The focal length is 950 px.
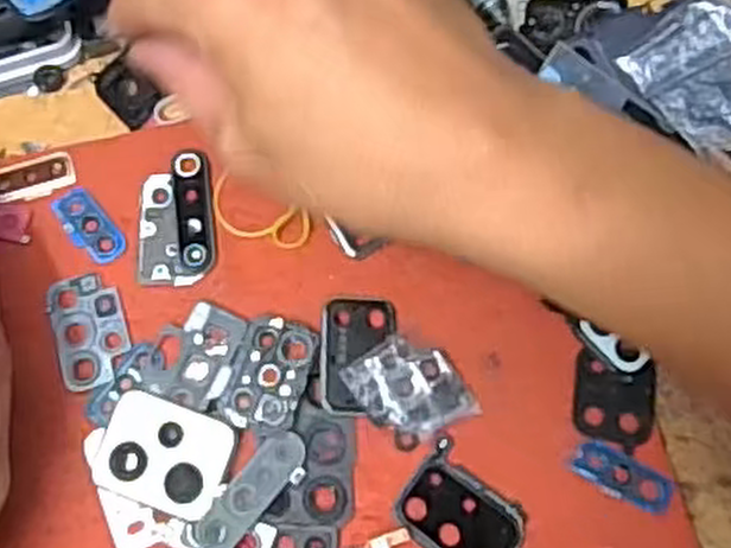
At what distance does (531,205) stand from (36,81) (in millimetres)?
202

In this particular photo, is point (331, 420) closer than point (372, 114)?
No

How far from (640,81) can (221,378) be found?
0.18 meters

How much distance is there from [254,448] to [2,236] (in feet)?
0.38

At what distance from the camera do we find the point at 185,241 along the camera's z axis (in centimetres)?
32.6

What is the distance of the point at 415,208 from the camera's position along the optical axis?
24.5 cm

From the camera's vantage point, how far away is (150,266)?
326mm

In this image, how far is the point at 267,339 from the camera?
1.046 ft

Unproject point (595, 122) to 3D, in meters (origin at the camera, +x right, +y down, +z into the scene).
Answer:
(0.060, -0.040, 0.250)

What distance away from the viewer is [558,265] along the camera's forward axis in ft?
0.79

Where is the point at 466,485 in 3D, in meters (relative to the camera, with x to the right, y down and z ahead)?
(0.031, 0.065, 0.310)

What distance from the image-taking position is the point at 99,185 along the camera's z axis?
0.33 meters

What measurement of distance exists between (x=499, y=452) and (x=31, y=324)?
0.16 metres

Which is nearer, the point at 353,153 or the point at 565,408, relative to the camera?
the point at 353,153

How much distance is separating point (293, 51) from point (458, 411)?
13.6cm

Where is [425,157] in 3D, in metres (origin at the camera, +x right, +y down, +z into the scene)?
(0.015, -0.030, 0.241)

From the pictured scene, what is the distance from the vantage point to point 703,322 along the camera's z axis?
24.1 cm

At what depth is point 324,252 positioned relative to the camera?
0.33 meters

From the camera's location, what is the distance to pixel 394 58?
240mm

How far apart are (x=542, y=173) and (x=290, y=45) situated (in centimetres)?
7.1
